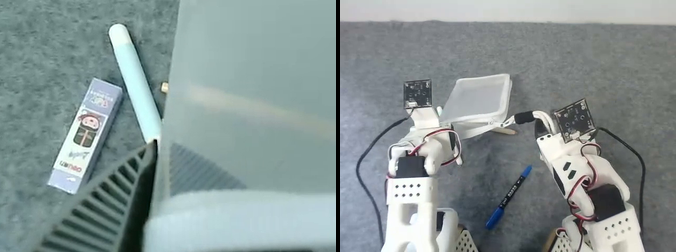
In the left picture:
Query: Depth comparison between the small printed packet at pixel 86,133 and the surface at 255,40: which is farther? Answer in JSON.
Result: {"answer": "small printed packet at pixel 86,133"}
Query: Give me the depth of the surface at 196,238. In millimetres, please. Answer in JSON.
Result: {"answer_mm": 78}
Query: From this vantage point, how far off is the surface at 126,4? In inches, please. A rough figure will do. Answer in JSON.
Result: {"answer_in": 9}
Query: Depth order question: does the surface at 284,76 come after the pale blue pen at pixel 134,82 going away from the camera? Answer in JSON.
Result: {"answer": false}
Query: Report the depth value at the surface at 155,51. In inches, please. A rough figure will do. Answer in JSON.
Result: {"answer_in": 8}
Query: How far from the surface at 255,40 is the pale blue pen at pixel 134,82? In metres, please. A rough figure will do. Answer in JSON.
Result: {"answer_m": 0.07}
